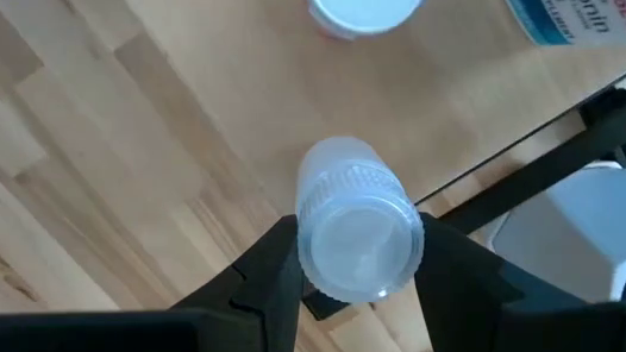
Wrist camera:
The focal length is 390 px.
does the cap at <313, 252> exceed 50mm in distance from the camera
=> yes
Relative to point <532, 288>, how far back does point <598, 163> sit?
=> The range offset of point <598, 163> beyond point <532, 288> is 223mm.
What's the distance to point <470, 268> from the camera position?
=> In this image, the depth of point <470, 268> is roughly 72mm.
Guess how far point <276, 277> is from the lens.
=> The z-distance from the camera to point <276, 277> is 71mm.
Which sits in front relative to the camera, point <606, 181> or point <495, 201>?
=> Looking at point <606, 181> and point <495, 201>, what sits nearer the lens is point <495, 201>.
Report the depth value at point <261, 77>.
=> Point <261, 77> sits 142mm from the camera.
